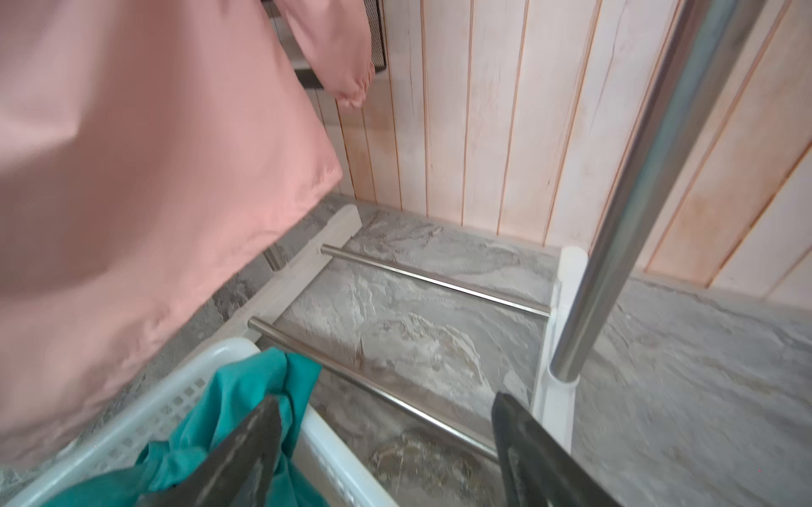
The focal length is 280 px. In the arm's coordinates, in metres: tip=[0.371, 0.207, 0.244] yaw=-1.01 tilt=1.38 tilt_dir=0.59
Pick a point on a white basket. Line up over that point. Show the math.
White basket: pixel (325, 460)
Where the gripper would land: below the image
Error right in the image ≈ -0.068 m
Error up in the image ≈ 0.030 m
Image right, in the arm's axes = (cos(yaw), sin(yaw)) = (cos(-1.01), sin(-1.01)) = (0.532, -0.847)
Image up, in the arm's axes = (-sin(yaw), cos(yaw)) = (0.847, 0.532)
Move = error right × image right + error up × image up = -0.068 × (0.532, -0.847) + 0.030 × (0.847, 0.532) = (-0.011, 0.074) m
Goal = tip + move = (0.371, 0.207) + (-0.011, 0.074) = (0.360, 0.281) m
Distance to move = √((-0.011)² + 0.074²) = 0.075 m
Lined up to begin with (within 0.02 m)? 0.075 ≥ 0.02, so no
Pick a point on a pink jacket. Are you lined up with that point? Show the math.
Pink jacket: pixel (167, 157)
Where the gripper would land: below the image
Error right in the image ≈ -0.176 m
Error up in the image ≈ 0.177 m
Image right, in the arm's axes = (cos(yaw), sin(yaw)) = (cos(-1.01), sin(-1.01)) = (0.532, -0.847)
Image up, in the arm's axes = (-sin(yaw), cos(yaw)) = (0.847, 0.532)
Move = error right × image right + error up × image up = -0.176 × (0.532, -0.847) + 0.177 × (0.847, 0.532) = (0.056, 0.243) m
Goal = tip + move = (0.371, 0.207) + (0.056, 0.243) = (0.427, 0.450) m
Distance to move = √(0.056² + 0.243²) = 0.249 m
Lined up (within 0.02 m)? 0.249 ≥ 0.02, so no
